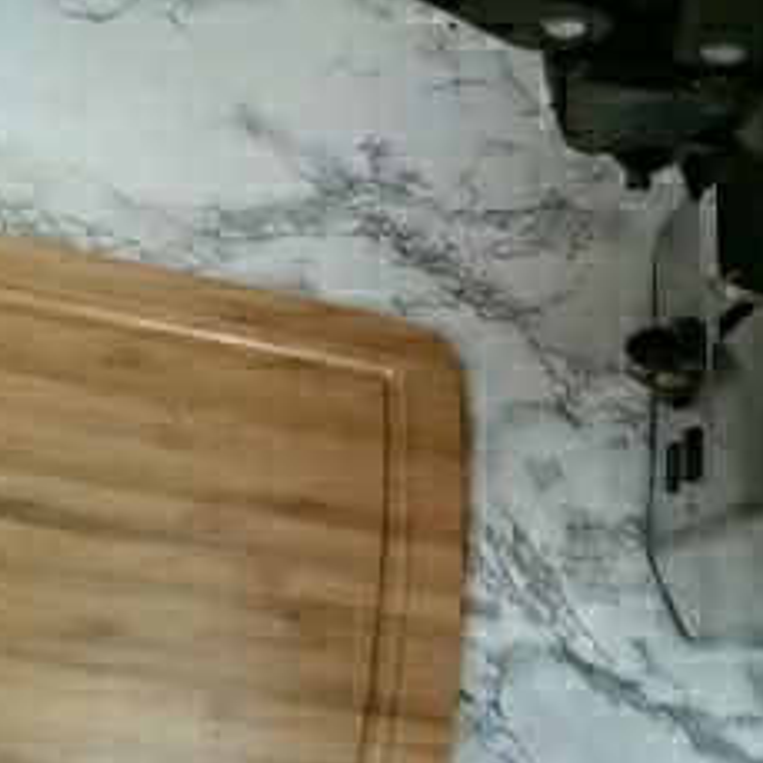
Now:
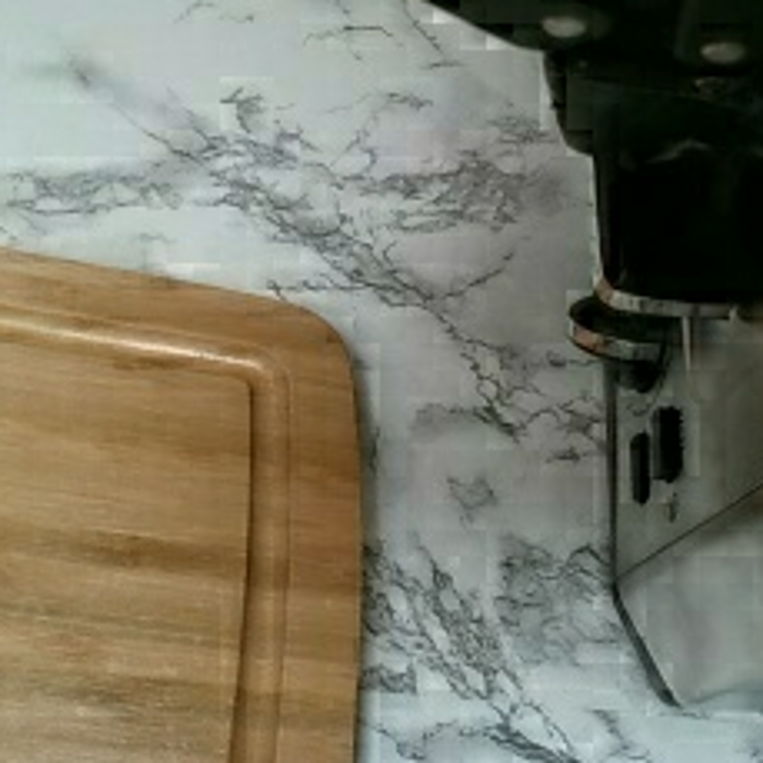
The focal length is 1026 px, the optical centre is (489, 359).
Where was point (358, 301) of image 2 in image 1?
[461, 315]
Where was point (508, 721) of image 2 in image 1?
[567, 643]
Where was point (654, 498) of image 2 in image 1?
[680, 492]
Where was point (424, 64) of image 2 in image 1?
[517, 113]
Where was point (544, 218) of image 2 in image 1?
[609, 247]
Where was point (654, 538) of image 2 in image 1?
[678, 522]
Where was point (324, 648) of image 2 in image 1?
[436, 584]
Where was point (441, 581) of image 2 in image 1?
[519, 537]
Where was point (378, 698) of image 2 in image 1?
[472, 621]
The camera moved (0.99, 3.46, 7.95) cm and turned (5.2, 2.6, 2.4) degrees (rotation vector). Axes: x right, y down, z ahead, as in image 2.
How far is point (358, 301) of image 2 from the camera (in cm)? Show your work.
Match in image 1: (461, 315)
Lens distortion: small
Corrected for the turn = (461, 315) rotated by (-5.2, -2.6, -2.4) degrees = (414, 410)
Shift in y = 410 - 301 = 109 px
Pixels from centre = 410 - 359 = 51 px
Depth = (focal length * move down - pixels from centre * move ahead) / shift = (1026 * 3.46 - 51 * 7.95) / 109 = (3549.96 - 405.45) / 109 = 3144.51 / 109 = 28.8 cm
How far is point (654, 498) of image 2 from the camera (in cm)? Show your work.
Match in image 1: (680, 492)
Lens distortion: small
Corrected for the turn = (680, 492) rotated by (-5.2, -2.6, -2.4) degrees = (642, 579)
Shift in y = 579 - 498 = 81 px
Pixels from centre = 579 - 359 = 220 px
Depth = (focal length * move down - pixels from centre * move ahead) / shift = (1026 * 3.46 - 220 * 7.95) / 81 = (3549.96 - 1749) / 81 = 1800.96 / 81 = 22.2 cm
